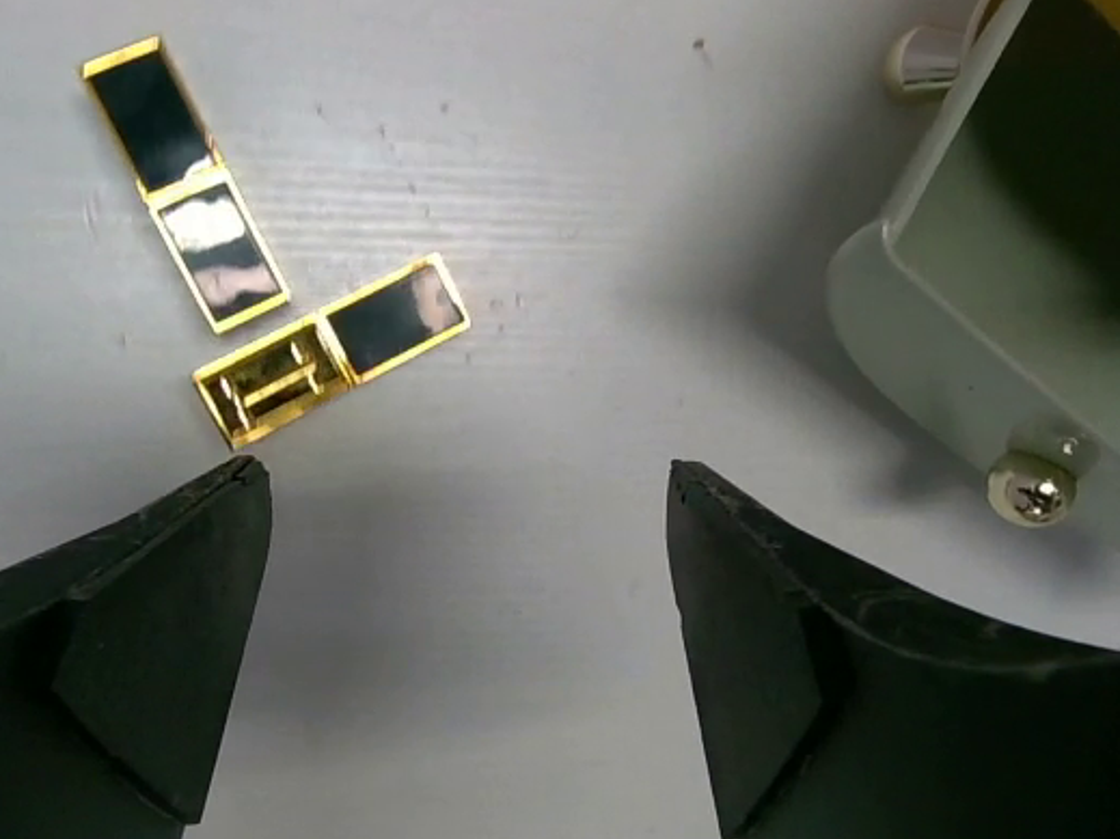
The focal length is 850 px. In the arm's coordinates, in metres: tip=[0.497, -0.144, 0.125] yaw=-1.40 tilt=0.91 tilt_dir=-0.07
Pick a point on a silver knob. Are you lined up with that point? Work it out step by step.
Silver knob: at (1032, 492)
Where the gripper would land if lowered vertically: (374, 436)
Error right in the image: about 0.180 m
Error up in the image: about -0.016 m
Image right, in the arm's axes = (cos(yaw), sin(yaw)) = (cos(-1.40), sin(-1.40)) = (0.170, -0.985)
Image up, in the arm's axes = (-sin(yaw), cos(yaw)) = (0.985, 0.170)
Move = error right * image right + error up * image up = 0.180 * (0.170, -0.985) + (-0.016) * (0.985, 0.170) = (0.015, -0.180) m
Goal = tip + move = (0.497, -0.144) + (0.015, -0.180) = (0.512, -0.324) m
Length of the move = sqrt(0.015^2 + (-0.180)^2) = 0.181 m
Lined up (within 0.02 m)? 0.181 >= 0.02, so no
